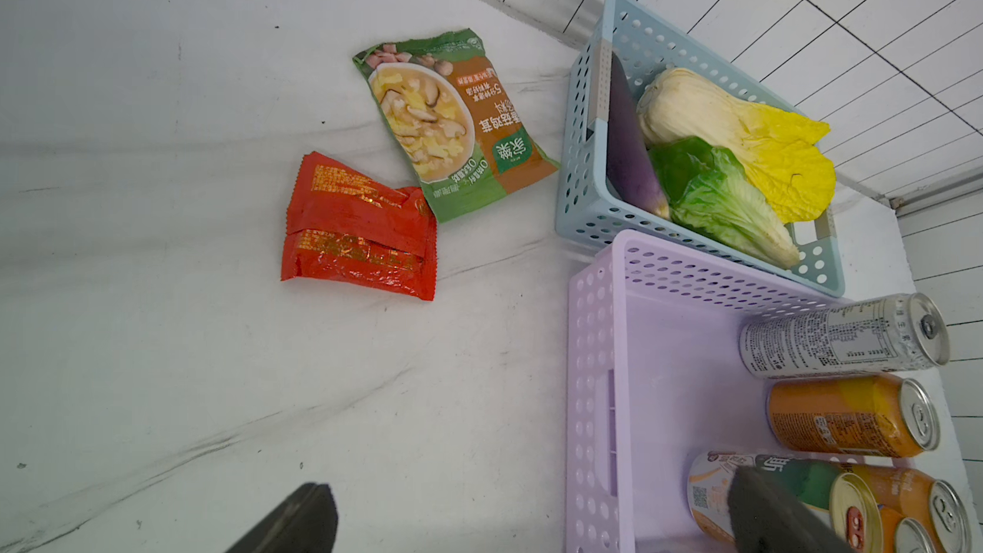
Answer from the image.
If this photo were rotated 90 degrees clockwise, would the pale yellow-leafed cabbage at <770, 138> end up nearer the bottom or top? bottom
After a top-bottom mirror of this image, would the pale yellow-leafed cabbage sit in the right or left half? right
Suppose the picture were reflected as in a mirror. Where would the red foil packet at <362, 229> sit relative to the gripper, right or left? right
Which horizontal direction in the camera image points from the purple aubergine toward the red foil packet at <362, 229>: right or left? left
If the robot shifts sideways to the camera's right, does it go toward or away from the basket at <652, 47>? toward
